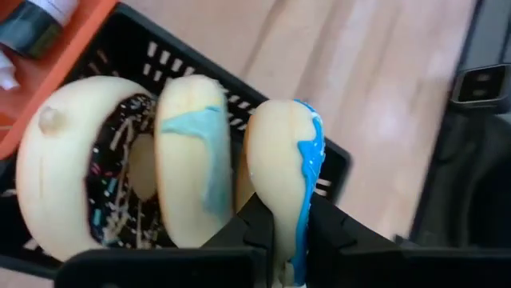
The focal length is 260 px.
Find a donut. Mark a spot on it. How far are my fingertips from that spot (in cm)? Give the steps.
Where the fingertips would meet: at (281, 192), depth: about 11.0 cm
Donut: at (192, 150), depth: about 9.6 cm
Forward = object depth - fingertip depth = 9.6 - 11.0 = -1.4 cm
Right of the fingertips: about -3.4 cm
Down from the fingertips: about -1.8 cm
Straight-line distance = sqrt(forward^2 + right^2 + down^2) = sqrt((-1.4)^2 + (-3.4)^2 + (-1.8)^2) = 4.1 cm
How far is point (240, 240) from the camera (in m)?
0.06
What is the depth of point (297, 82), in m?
0.21
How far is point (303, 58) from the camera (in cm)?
21.5
